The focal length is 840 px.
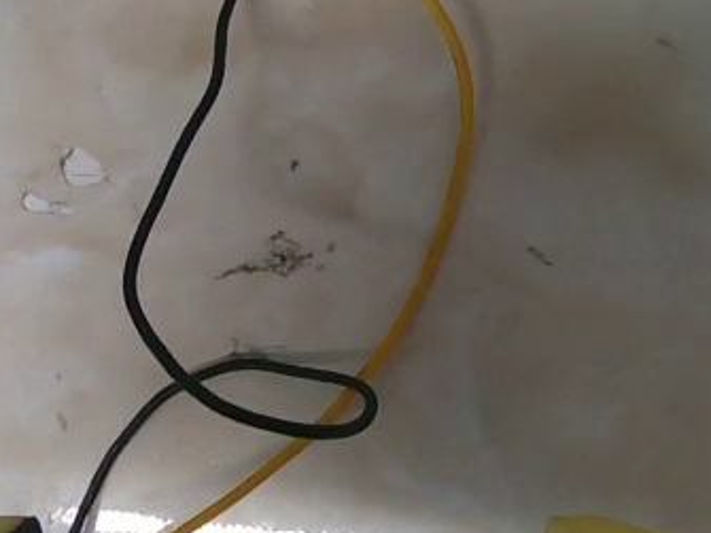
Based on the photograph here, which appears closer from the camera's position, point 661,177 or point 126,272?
point 661,177

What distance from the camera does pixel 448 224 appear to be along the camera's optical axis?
126 mm

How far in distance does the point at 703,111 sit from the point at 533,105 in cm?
2.2

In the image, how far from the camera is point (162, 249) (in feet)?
0.45

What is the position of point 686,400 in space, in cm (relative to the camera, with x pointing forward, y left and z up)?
(11.9, -4.5, -1.8)

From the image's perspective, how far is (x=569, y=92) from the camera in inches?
4.74

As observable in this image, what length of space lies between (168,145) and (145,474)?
0.183 ft

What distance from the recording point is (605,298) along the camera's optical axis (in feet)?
0.40

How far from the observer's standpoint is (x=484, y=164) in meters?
0.12

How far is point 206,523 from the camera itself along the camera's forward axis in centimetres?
13.8

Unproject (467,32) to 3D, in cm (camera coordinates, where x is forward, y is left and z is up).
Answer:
(12.4, -1.6, 3.4)

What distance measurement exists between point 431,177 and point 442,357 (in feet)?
0.09

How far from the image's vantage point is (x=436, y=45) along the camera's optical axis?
125 millimetres

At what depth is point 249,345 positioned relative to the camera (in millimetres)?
135

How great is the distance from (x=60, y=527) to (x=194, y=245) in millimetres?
57

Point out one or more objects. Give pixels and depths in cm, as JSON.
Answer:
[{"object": "counter", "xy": [669, 149], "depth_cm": 11.8}]
